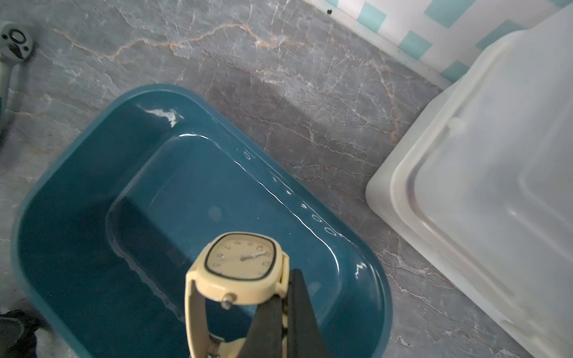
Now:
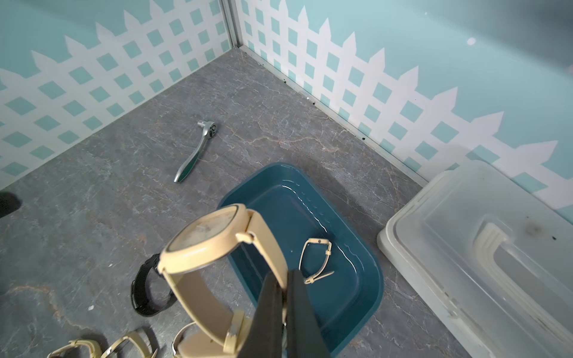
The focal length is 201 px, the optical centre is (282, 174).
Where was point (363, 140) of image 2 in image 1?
[328, 13]
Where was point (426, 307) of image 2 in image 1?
[445, 279]
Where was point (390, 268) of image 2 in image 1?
[389, 234]
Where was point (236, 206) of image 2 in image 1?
moved
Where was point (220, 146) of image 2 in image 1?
[50, 75]
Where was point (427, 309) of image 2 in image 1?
[445, 282]
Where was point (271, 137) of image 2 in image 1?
[152, 37]
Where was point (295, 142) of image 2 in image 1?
[201, 39]
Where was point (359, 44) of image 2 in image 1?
out of view
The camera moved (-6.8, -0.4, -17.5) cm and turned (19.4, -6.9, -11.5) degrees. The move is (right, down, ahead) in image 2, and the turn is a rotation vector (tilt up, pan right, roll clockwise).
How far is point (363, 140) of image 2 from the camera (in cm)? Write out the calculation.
In image 1: (328, 13)
Lens distortion: small, but non-square pixels can throw off triangulation
Depth by eye ≈ 45.8 cm
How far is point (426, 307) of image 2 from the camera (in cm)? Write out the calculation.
In image 1: (445, 279)
Lens distortion: small, but non-square pixels can throw off triangulation
Depth by eye ≈ 30.6 cm
